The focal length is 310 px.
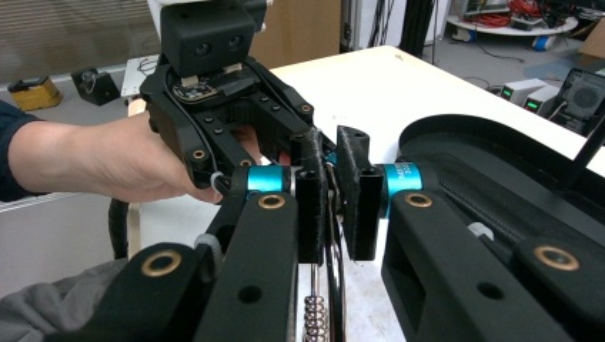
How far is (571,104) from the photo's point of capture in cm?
128.1

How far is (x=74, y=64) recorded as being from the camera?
7.095 feet

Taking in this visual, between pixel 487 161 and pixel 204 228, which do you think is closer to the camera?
pixel 204 228

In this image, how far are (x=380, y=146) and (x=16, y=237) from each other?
1370 mm

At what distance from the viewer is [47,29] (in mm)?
2005

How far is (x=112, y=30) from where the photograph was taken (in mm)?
2140

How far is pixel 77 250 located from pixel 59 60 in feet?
5.653

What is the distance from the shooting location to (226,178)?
0.142m

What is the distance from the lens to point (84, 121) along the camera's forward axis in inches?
69.37

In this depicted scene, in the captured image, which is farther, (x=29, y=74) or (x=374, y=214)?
(x=29, y=74)

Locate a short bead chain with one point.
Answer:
(311, 315)

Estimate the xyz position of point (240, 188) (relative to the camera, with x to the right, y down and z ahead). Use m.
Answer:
(-0.018, 0.005, 0.091)

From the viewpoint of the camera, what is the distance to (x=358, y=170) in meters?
0.086

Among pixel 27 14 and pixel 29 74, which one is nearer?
pixel 27 14

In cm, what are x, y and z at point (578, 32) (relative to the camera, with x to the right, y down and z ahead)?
(215.6, -108.9, 240.0)

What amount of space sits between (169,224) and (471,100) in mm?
483

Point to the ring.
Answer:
(331, 278)

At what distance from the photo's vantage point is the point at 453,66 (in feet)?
7.030

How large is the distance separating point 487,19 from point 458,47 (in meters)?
0.327
